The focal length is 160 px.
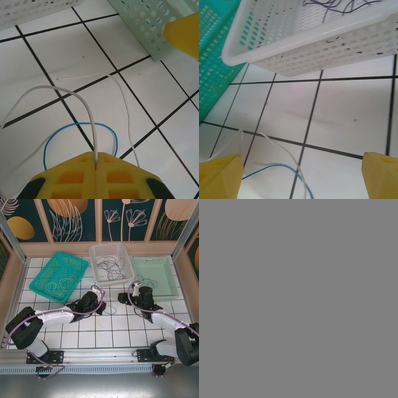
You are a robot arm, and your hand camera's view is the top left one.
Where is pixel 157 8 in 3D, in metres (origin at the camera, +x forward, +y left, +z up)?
(0.241, -0.085, 0.133)

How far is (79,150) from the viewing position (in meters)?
0.184

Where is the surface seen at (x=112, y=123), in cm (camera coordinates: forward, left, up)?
(21.3, -1.7, -3.1)

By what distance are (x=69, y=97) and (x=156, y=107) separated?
133mm

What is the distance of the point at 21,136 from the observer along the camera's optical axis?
0.546 feet

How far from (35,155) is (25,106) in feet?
0.178

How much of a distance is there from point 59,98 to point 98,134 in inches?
2.54

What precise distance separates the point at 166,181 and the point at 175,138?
0.063m

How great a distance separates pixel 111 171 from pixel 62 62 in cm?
17.9

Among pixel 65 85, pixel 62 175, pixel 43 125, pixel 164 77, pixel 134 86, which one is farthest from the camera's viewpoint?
pixel 164 77

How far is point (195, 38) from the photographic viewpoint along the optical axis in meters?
0.094

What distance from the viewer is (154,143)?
0.740ft

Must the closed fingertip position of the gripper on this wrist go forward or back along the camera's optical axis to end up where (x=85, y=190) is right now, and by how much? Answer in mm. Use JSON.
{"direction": "back", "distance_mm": 37}

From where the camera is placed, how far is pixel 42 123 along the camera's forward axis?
0.179 meters

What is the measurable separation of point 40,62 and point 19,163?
123mm

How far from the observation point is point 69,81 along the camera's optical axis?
213 millimetres

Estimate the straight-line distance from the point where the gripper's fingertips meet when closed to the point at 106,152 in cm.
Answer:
10.6

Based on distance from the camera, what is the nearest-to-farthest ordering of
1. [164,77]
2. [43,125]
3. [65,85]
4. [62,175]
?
[62,175], [43,125], [65,85], [164,77]

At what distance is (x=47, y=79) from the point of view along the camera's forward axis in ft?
0.664

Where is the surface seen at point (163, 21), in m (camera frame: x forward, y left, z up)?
(0.243, -0.095, 0.114)

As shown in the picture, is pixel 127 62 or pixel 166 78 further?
pixel 166 78

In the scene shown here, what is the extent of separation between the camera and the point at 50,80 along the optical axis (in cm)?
20.3

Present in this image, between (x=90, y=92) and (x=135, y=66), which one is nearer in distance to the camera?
(x=90, y=92)

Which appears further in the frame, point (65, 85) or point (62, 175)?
point (65, 85)

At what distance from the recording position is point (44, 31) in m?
0.228

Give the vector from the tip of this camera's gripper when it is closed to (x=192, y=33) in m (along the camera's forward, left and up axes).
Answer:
(0.001, -0.055, 0.073)

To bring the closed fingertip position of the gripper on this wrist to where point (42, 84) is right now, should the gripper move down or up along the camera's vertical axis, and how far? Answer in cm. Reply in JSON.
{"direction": "up", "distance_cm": 5.3}
